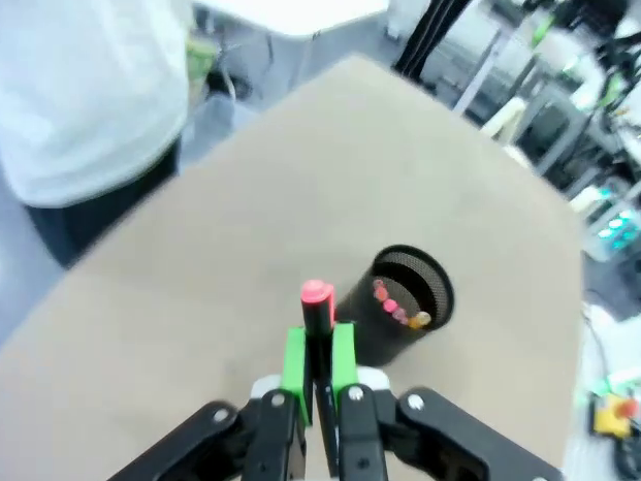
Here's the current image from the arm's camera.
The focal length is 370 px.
<question>Depth estimate for pixel column 524, row 173, please.
a) 68.0 centimeters b) 39.5 centimeters</question>
<answer>a)</answer>
<question>Say how much deeper pixel column 165, row 199 sits than pixel column 51, row 476.
a) 12.0 centimeters b) 18.9 centimeters c) 7.6 centimeters</question>
<answer>b)</answer>
<question>Pixel column 584, row 248: less than 100 centimeters from camera?
a) Yes b) No</question>
<answer>b)</answer>
<question>Straight-line distance, pixel column 584, row 248 to pixel column 51, row 476?
a) 609.4 centimeters b) 295.5 centimeters</question>
<answer>b)</answer>
<question>Need the closer of pixel column 172, row 299 and pixel column 511, row 332 to the camera.
a) pixel column 511, row 332 b) pixel column 172, row 299</question>
<answer>b)</answer>
<question>From pixel column 172, row 299, how far is pixel column 524, row 173?
a) 68.3 centimeters b) 43.0 centimeters</question>
<answer>a)</answer>
